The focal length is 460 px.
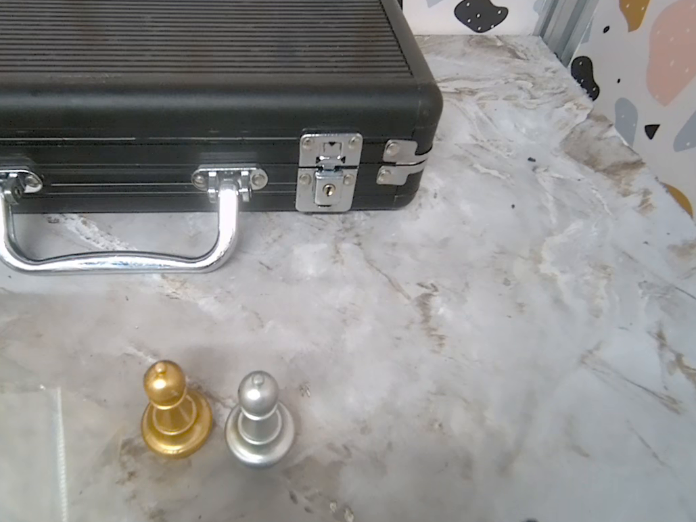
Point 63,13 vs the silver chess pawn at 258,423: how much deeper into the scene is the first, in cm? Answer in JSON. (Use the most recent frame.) {"result_cm": 7.1}
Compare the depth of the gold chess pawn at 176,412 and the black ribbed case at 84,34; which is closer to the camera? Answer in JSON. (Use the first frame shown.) {"result": "gold chess pawn"}
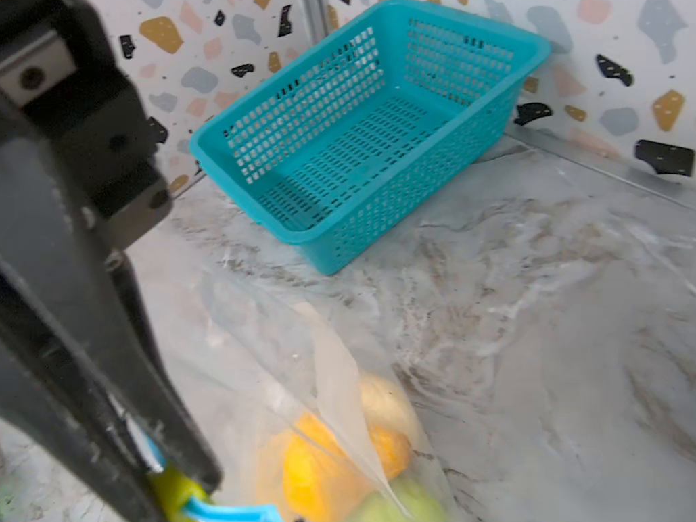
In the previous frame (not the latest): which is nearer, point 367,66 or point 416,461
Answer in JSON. {"result": "point 416,461"}
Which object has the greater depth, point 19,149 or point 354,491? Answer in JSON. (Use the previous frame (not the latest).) {"result": "point 19,149"}
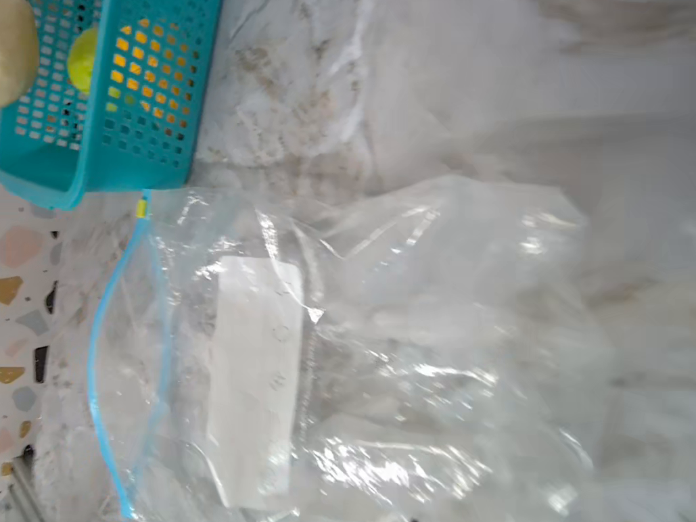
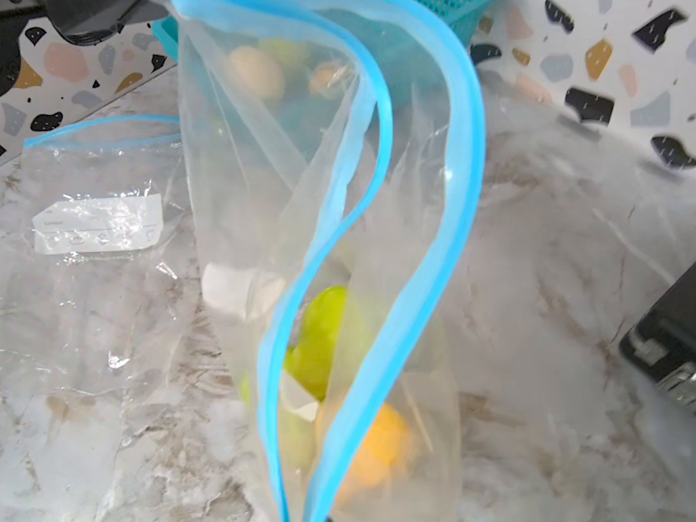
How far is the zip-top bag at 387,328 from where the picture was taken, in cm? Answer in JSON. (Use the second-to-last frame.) {"result_cm": 26.1}
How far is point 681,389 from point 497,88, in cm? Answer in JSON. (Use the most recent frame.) {"result_cm": 39.6}
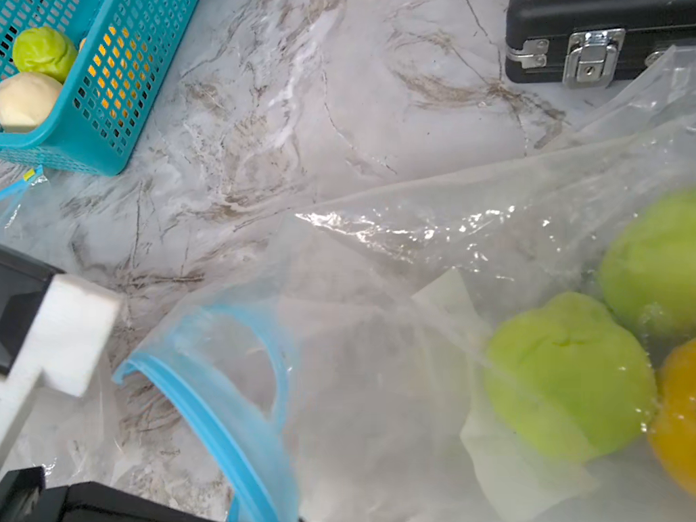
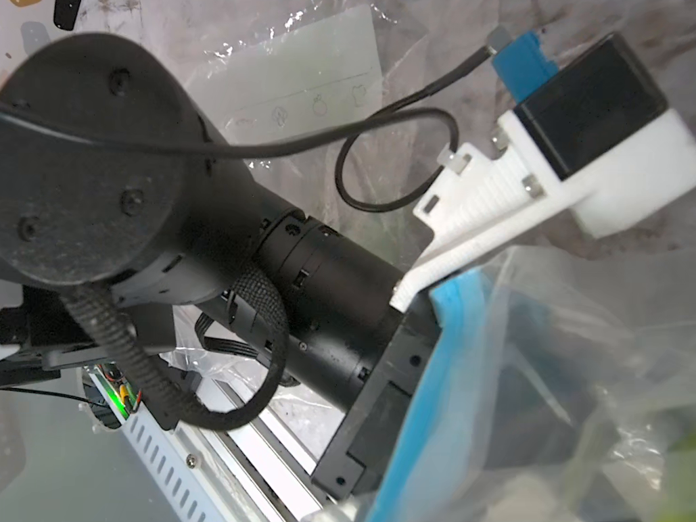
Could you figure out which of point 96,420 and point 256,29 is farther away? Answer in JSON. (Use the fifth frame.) {"result": "point 256,29"}
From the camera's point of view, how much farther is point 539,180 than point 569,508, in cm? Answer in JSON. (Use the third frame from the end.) {"result_cm": 18.3}
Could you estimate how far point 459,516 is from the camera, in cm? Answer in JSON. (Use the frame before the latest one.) {"result_cm": 26.0}
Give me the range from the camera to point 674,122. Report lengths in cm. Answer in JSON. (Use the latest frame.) {"result_cm": 14.6}
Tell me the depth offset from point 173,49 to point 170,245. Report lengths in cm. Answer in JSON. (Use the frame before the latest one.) {"result_cm": -8.9}
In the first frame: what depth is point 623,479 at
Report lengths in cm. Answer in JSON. {"result_cm": 17.2}
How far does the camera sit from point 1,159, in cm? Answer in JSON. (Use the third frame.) {"result_cm": 44.1}
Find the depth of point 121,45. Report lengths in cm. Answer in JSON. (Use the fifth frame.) {"result_cm": 41.0}
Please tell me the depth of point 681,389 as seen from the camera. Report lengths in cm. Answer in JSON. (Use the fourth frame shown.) {"result_cm": 36.6}
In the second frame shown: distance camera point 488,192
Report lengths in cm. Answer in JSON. {"result_cm": 54.8}
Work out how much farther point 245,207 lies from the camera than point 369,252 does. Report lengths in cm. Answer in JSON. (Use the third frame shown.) {"result_cm": 7.4}
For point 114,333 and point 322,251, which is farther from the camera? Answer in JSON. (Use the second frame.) {"result": "point 322,251"}
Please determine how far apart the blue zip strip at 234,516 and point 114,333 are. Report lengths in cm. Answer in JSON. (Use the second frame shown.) {"result_cm": 4.3}
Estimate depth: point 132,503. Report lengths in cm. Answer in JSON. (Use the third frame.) {"result_cm": 40.4}
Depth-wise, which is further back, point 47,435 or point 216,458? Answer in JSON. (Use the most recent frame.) {"result": "point 47,435"}
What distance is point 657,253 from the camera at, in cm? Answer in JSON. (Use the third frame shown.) {"result_cm": 19.4}
